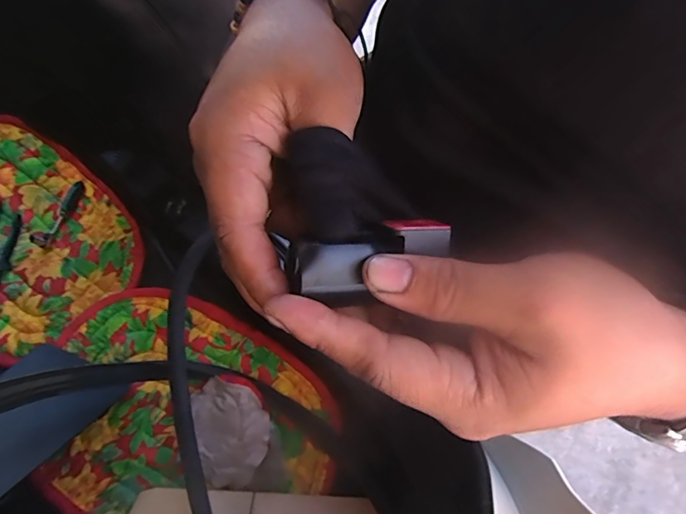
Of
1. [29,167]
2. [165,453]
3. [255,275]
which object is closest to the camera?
[255,275]

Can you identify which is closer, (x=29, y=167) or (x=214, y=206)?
(x=214, y=206)

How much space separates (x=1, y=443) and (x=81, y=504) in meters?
0.17

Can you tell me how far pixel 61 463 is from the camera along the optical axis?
708 millimetres

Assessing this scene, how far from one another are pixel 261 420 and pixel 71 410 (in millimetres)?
265

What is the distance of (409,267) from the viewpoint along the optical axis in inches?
6.72

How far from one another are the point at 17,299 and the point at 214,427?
1.351 feet

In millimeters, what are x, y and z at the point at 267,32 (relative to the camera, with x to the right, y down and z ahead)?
(-31, -91, 190)

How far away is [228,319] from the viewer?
0.77m

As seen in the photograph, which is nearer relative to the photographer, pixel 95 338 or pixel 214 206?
pixel 214 206

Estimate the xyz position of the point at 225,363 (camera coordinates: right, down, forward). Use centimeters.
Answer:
(-18.9, 17.1, 75.2)

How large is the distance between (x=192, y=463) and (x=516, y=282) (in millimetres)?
663

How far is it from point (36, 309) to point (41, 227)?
0.490 ft

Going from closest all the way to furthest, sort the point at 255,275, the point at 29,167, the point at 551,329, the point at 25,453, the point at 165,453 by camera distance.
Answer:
the point at 551,329, the point at 255,275, the point at 25,453, the point at 165,453, the point at 29,167

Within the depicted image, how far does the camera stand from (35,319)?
778 mm

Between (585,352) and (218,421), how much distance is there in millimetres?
643

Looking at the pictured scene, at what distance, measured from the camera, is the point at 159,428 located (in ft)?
2.39

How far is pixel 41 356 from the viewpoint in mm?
738

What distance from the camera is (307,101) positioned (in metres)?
0.18

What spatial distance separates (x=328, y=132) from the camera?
0.602 feet

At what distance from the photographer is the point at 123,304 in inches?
30.87

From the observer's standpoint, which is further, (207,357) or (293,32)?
(207,357)

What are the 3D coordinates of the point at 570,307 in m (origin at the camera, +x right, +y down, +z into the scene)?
(0.074, 0.016, 0.152)
